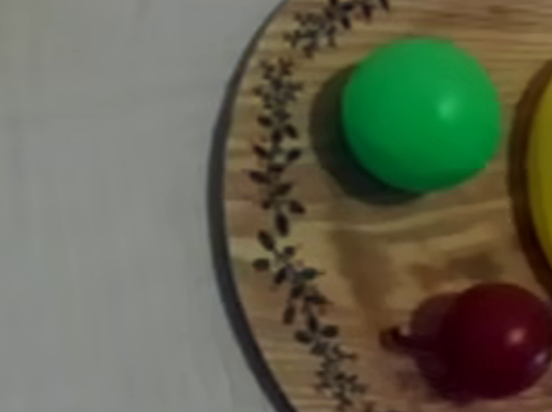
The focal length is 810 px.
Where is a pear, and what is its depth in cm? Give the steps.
Position in the image: (421, 113)
Edge pixels: (340, 114), (500, 114)
Apparent span = 500 − 340 = 160 px
Real span ≈ 7.0 cm
Depth = focal length × real span / apparent span = 810 × 7.0 / 160 = 35.4 cm
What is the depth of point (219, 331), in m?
0.341
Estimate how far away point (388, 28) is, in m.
0.392
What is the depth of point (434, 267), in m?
0.382
